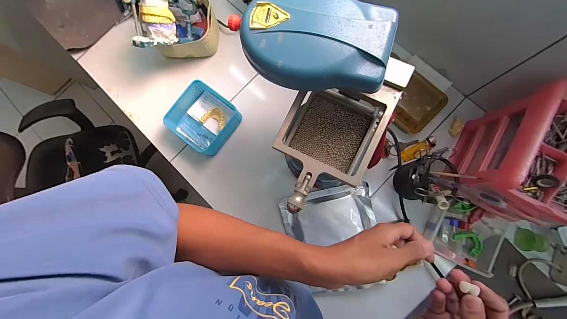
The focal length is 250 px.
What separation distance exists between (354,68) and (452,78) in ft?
1.54

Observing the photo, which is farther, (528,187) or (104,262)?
(528,187)

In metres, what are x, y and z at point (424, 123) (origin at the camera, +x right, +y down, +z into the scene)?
(0.306, -0.078, 0.533)

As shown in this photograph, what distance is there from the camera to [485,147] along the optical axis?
46.0cm

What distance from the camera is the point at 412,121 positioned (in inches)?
20.81

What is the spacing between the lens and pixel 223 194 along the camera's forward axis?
0.61 m

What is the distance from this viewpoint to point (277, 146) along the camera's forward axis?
0.35 m

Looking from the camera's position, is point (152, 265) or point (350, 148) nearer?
point (152, 265)

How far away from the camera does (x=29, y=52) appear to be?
1.20 m

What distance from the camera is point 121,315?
0.14 m

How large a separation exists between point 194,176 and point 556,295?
2.627 ft

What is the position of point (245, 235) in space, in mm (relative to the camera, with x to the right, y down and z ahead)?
(-44, 89, 288)

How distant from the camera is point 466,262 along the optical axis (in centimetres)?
50.5

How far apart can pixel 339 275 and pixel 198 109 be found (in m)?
0.50

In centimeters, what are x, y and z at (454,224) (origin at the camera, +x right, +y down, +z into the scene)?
(35.4, 13.5, 50.9)

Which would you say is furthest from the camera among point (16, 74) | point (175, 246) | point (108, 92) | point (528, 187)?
point (16, 74)

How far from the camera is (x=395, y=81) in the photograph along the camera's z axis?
0.34 m

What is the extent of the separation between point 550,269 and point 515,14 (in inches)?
20.11

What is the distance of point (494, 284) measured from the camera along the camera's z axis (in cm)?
50.1

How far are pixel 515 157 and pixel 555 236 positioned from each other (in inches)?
10.03

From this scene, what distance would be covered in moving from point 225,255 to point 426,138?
50.2 centimetres

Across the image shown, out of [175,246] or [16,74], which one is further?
[16,74]

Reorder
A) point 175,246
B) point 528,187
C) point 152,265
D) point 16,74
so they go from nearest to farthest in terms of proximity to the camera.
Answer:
1. point 152,265
2. point 175,246
3. point 528,187
4. point 16,74
